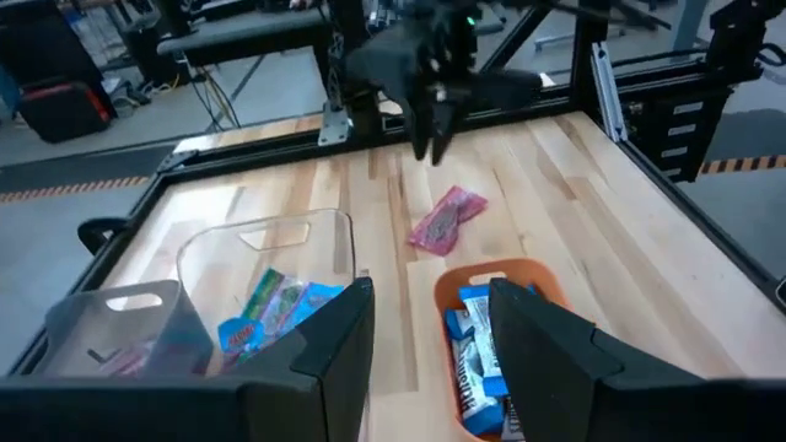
Of the orange tray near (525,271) and the red candy packet near (435,233), the fingertips are closer to the orange tray.
